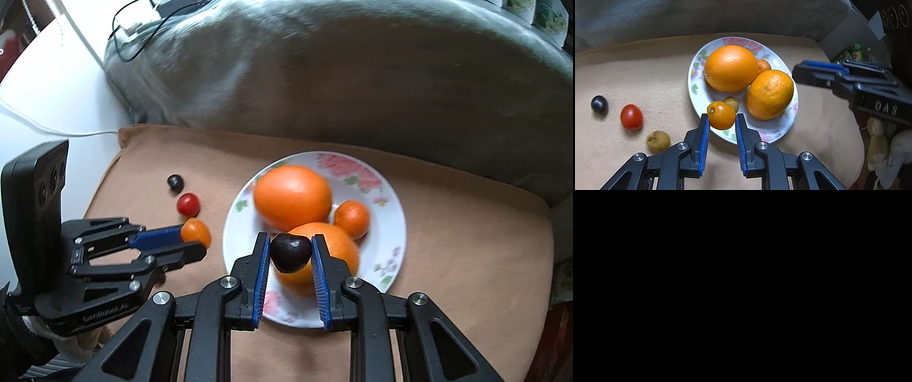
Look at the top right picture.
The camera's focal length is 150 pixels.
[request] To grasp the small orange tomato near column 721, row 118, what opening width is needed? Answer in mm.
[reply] About 23 millimeters
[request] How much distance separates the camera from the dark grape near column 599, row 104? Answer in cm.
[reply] About 14.2 centimeters
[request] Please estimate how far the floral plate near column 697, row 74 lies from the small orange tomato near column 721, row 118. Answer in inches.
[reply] About 4.0 inches
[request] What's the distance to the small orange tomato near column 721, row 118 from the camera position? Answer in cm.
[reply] About 11.3 centimeters
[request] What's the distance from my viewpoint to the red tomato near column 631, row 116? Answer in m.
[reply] About 0.147 meters
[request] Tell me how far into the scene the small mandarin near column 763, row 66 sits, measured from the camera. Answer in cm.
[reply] About 22.7 centimeters
